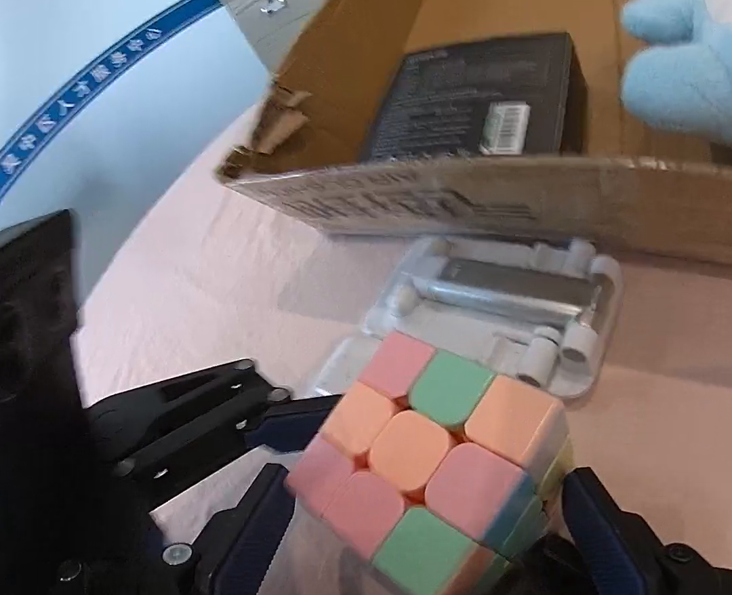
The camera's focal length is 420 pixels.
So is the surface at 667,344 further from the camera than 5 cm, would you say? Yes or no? Yes
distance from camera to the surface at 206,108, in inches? 51.2 in
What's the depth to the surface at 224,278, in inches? 12.3 in
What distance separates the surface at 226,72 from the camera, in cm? 128.7 cm
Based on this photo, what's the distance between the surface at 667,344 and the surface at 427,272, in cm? 10.2 cm
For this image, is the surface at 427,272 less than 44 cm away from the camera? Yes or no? Yes
